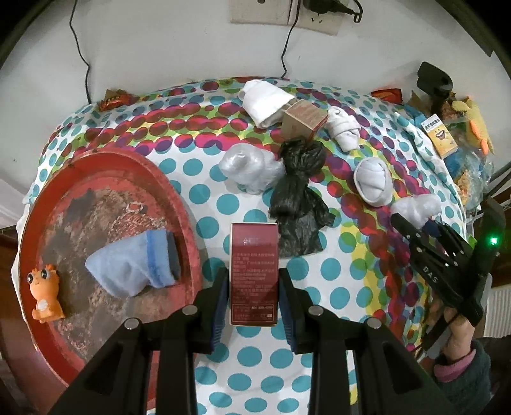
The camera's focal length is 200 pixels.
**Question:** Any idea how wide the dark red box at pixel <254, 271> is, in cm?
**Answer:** ~2.8 centimetres.

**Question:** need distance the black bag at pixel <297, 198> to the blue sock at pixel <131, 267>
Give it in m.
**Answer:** ~0.162 metres.

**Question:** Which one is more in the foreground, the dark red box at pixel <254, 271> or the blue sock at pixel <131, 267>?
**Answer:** The dark red box.

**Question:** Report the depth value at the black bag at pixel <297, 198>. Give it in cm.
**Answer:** ~18.1 centimetres.

